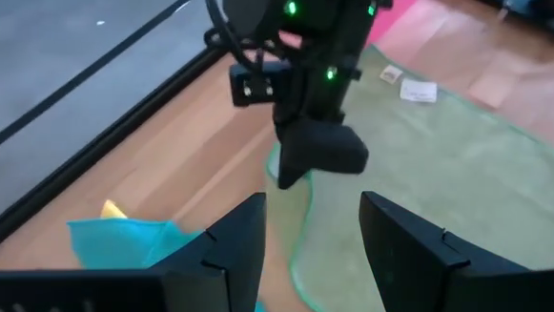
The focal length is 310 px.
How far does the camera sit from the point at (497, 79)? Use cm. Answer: 44.8 centimetres
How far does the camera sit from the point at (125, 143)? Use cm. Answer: 45.2 centimetres
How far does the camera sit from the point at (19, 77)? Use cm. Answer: 167.4 centimetres
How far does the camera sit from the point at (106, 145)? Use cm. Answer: 44.0 centimetres
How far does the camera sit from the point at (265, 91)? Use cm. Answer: 27.5 centimetres
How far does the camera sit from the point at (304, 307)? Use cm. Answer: 33.7 centimetres
